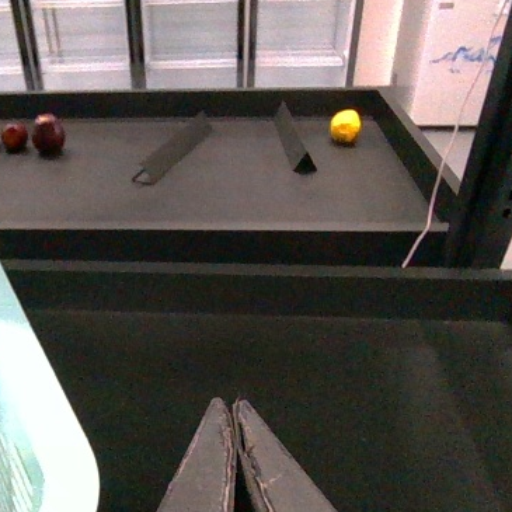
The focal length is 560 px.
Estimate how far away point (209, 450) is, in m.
0.08
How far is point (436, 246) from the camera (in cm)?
81.3
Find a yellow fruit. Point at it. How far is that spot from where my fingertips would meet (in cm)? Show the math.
Where the fingertips would meet: pixel (227, 421), depth: about 10.0 cm
Yellow fruit: pixel (347, 125), depth: about 124.0 cm
Ahead = object depth - fingertip depth = 124.0 - 10.0 = 114.0 cm
Right of the fingertips: about 35.5 cm
Down from the fingertips: about -40.2 cm
Total distance = sqrt(ahead^2 + right^2 + down^2) = sqrt(114.0^2 + 35.5^2 + (-40.2)^2) = 126.0 cm
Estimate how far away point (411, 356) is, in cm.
71.2
